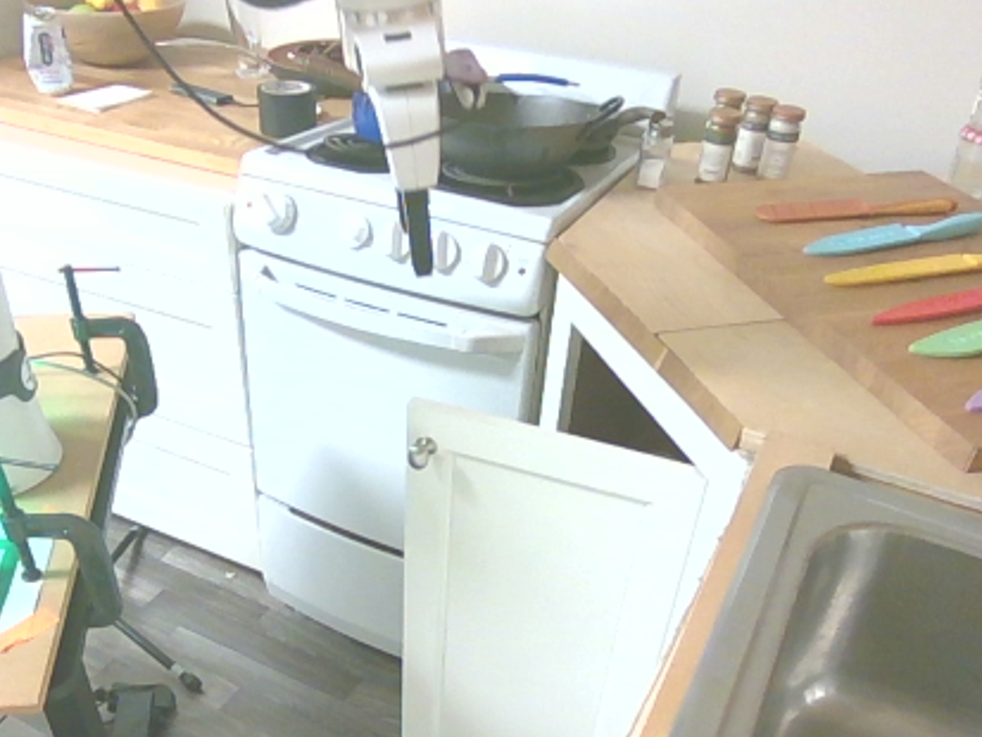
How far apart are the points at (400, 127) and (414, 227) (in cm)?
10.7
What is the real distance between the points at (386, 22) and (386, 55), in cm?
3.8
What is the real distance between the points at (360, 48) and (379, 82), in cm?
3.4
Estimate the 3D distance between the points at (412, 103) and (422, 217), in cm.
11.1
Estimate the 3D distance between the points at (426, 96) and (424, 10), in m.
0.07
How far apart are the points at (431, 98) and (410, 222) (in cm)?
11.8
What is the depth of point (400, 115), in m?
0.73
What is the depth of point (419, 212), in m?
0.81
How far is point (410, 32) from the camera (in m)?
0.73
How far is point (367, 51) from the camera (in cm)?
72.2
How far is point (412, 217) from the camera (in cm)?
81.7
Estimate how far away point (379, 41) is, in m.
0.73
